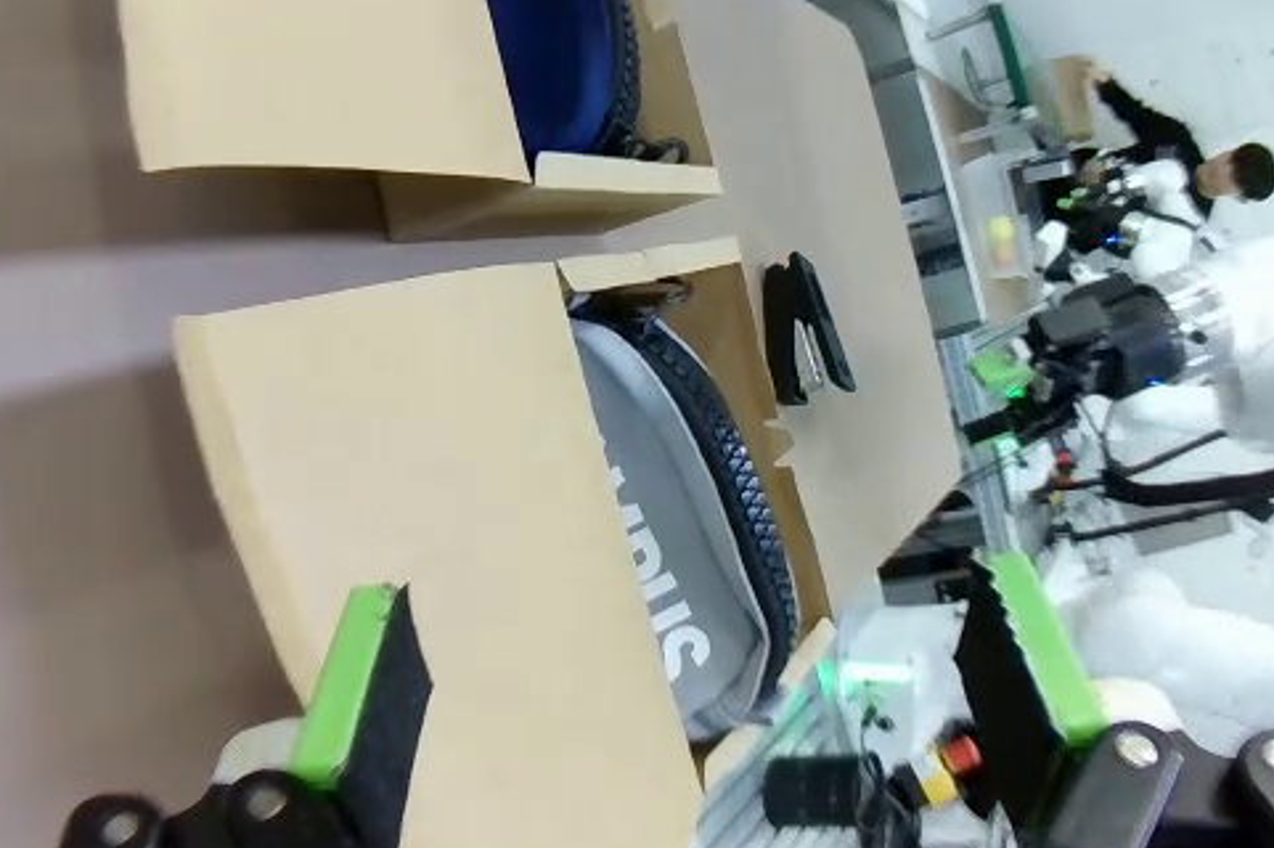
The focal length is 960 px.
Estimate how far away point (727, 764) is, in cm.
43.2
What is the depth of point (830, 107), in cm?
101.8
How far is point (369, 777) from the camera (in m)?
0.103
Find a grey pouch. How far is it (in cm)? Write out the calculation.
Location: (639, 496)
Endpoints: (641, 310), (754, 716)
Size in pixels = √((754 - 641)² + (716 - 310)²) = 421 px
True size ≈ 19.7 cm
Distance from the camera = focal length × true size / size in pixels = 960 × 19.7 / 421 = 44.9 cm
